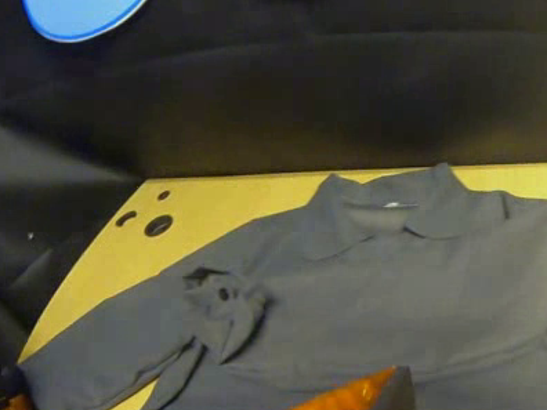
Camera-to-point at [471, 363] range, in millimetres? 318
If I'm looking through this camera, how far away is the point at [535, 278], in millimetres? 349
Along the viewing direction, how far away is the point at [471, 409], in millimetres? 293
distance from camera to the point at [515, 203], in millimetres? 449
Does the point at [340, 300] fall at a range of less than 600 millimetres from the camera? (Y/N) Y
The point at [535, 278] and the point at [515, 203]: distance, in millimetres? 135
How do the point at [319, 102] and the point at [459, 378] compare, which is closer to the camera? point at [459, 378]
